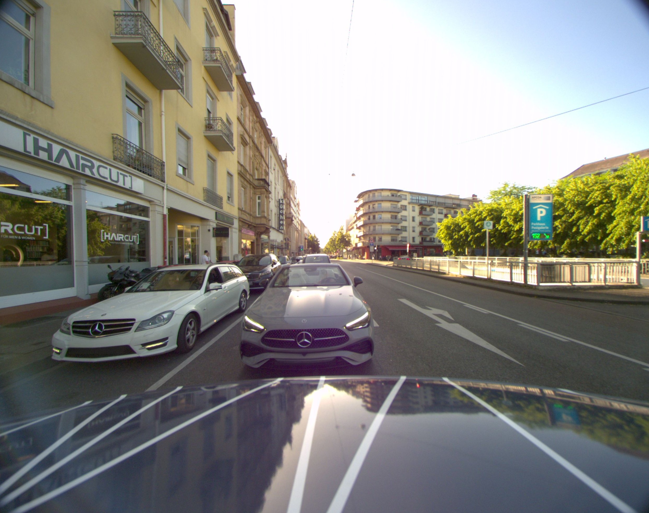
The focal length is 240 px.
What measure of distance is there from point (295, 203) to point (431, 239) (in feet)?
128

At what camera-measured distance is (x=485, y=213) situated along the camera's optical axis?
27766 mm

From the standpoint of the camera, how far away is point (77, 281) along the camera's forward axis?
6588mm

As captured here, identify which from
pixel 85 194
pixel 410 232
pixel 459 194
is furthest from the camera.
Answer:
pixel 459 194

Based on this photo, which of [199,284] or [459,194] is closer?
[199,284]

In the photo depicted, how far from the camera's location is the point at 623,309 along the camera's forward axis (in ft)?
23.5

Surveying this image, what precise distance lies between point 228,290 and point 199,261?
392 inches

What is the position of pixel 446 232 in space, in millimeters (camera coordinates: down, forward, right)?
(-3329, 33087, 16865)

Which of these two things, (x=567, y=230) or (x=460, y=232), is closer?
(x=567, y=230)

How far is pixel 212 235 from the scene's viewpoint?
47.9ft

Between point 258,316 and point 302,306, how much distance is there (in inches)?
24.6

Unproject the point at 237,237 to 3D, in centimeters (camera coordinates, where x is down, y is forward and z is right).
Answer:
(-153, 1884, -695)

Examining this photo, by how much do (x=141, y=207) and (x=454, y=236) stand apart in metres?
33.8

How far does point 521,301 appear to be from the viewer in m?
8.57

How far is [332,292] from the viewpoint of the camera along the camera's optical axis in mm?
4438

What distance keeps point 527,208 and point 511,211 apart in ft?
60.3

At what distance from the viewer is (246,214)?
68.9 feet

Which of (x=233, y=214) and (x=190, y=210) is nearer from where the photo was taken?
(x=190, y=210)

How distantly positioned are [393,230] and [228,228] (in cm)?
4960

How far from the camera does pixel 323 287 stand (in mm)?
5174

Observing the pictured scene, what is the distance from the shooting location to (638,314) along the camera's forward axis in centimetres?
652

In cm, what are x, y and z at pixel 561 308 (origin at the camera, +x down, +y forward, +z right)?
(164, 762, 752)

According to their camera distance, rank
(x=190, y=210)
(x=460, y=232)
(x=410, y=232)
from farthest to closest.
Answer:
(x=410, y=232)
(x=460, y=232)
(x=190, y=210)
